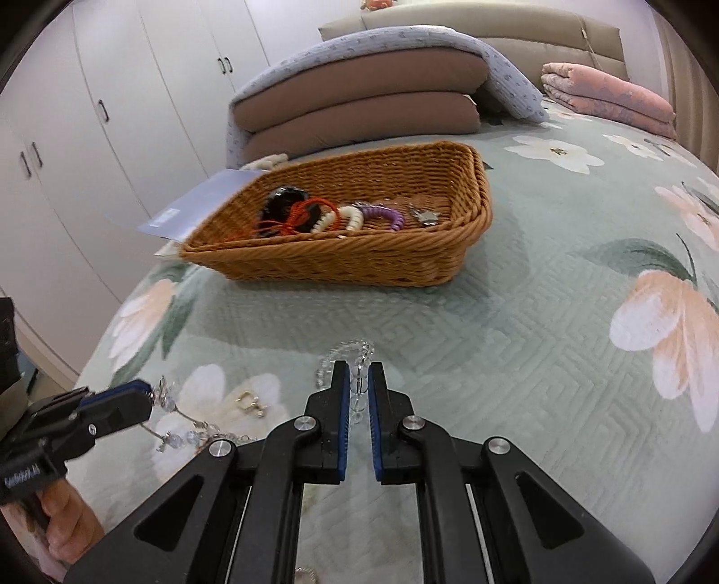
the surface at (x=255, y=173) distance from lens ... 499 mm
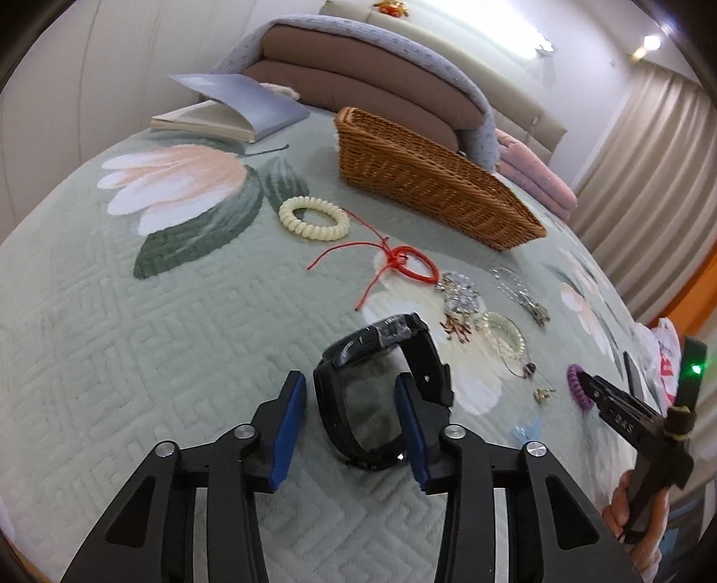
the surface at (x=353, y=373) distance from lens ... 135 mm
